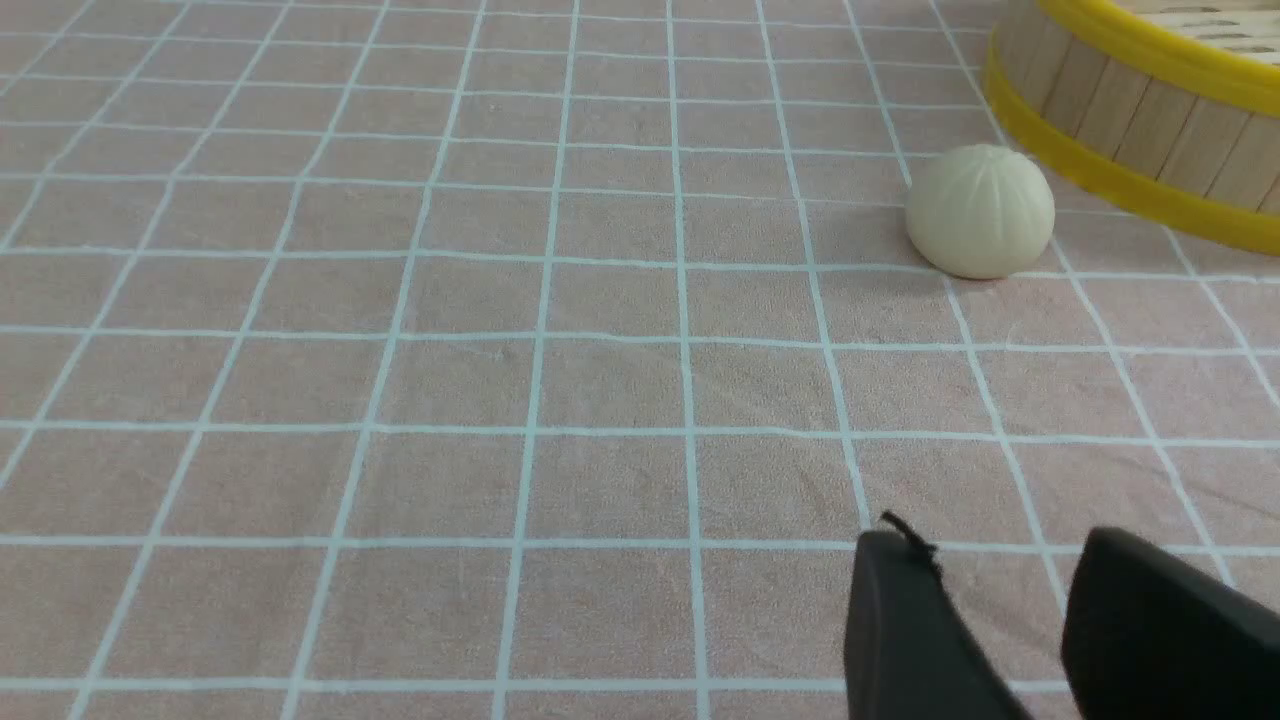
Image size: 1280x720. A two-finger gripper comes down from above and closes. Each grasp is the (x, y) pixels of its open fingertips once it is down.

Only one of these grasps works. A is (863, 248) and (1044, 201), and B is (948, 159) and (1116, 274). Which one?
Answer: A

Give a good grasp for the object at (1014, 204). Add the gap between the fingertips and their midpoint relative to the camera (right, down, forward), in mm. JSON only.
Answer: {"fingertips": [[886, 226], [1059, 248]], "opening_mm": 60, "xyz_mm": [118, -48, 326]}

